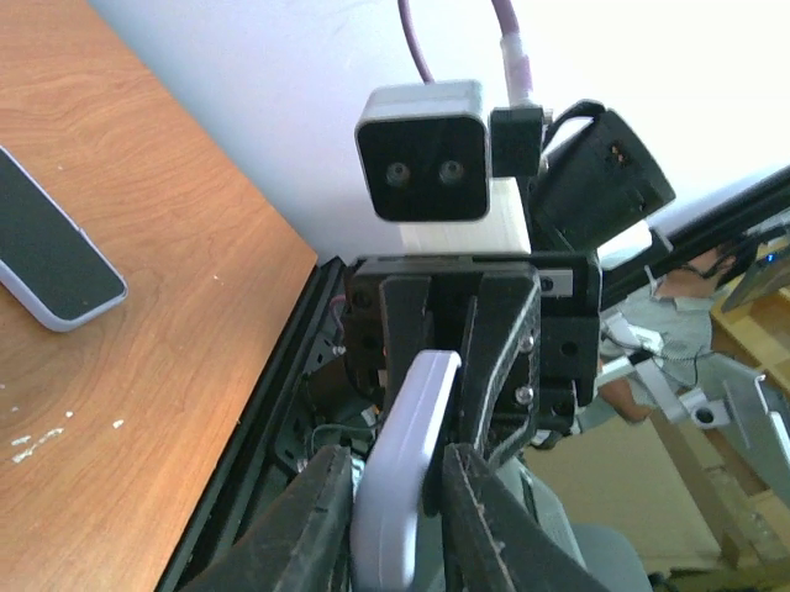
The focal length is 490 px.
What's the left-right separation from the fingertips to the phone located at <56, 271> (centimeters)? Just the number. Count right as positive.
-24.0
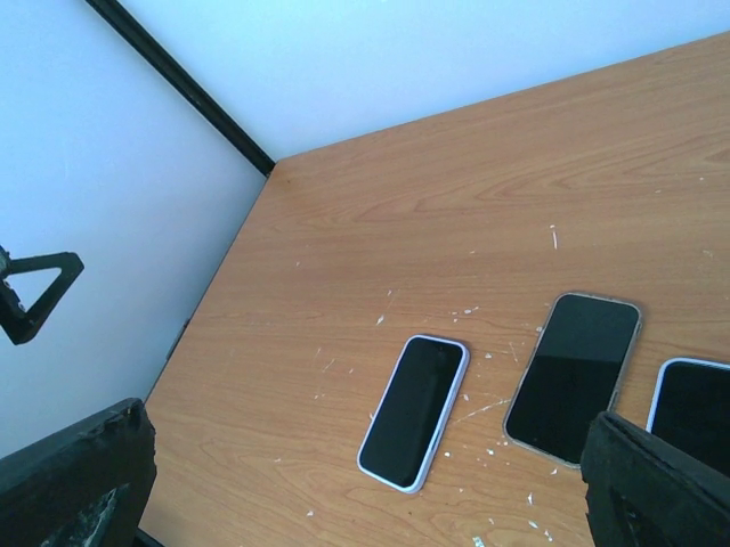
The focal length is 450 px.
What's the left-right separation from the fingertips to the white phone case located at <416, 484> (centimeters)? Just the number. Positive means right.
+4.3
